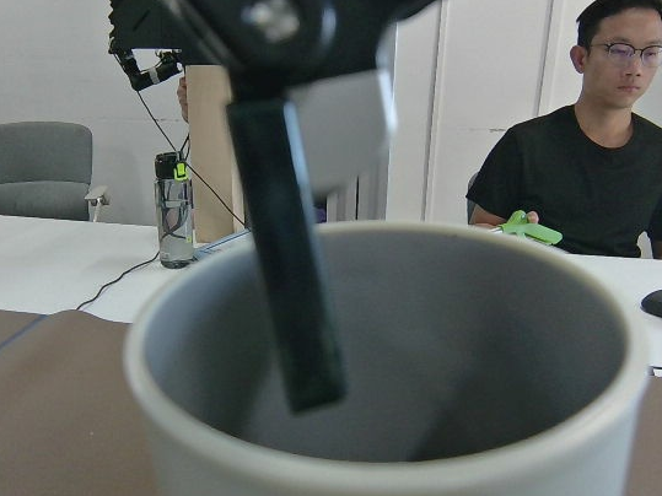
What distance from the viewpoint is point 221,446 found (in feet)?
0.25

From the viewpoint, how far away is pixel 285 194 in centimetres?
11.5

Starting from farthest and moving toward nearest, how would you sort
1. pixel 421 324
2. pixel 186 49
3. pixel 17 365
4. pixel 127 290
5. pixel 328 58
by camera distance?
pixel 186 49 > pixel 127 290 > pixel 17 365 > pixel 421 324 > pixel 328 58

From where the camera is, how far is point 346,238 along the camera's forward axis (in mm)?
129

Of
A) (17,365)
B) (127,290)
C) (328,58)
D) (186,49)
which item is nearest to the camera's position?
(328,58)

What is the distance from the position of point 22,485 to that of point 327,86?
0.46 metres

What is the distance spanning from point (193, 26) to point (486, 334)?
8.6cm

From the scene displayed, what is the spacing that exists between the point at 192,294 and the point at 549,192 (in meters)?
1.41

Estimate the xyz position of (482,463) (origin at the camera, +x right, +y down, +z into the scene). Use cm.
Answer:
(1.9, 2.7, 7.2)

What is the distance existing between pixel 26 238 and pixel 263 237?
137.4 cm

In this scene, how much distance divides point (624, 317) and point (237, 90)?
0.08 metres

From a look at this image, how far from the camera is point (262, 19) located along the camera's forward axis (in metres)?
0.10

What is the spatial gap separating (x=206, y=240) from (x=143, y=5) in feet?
1.68

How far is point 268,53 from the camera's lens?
100 mm

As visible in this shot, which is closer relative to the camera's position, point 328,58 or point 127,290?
point 328,58

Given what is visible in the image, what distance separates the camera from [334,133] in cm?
12.1

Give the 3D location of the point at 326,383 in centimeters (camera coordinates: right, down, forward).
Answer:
(-0.1, 3.0, 12.6)

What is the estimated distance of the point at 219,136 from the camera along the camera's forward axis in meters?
1.22

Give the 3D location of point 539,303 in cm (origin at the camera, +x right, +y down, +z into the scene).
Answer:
(4.1, 1.1, 11.3)

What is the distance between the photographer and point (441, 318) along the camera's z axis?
129mm

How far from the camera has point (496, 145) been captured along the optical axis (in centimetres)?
146.8

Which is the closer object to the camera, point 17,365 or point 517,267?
point 517,267
